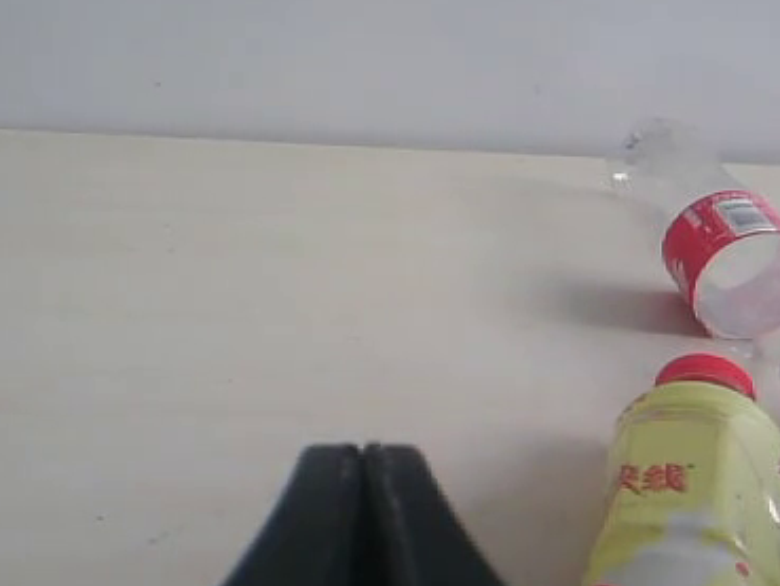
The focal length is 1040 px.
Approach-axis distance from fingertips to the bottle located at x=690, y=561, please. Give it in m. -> approx. 0.158 meters
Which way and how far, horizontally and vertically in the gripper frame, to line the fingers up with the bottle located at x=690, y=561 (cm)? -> 9.6 centimeters right; 12.5 centimeters down
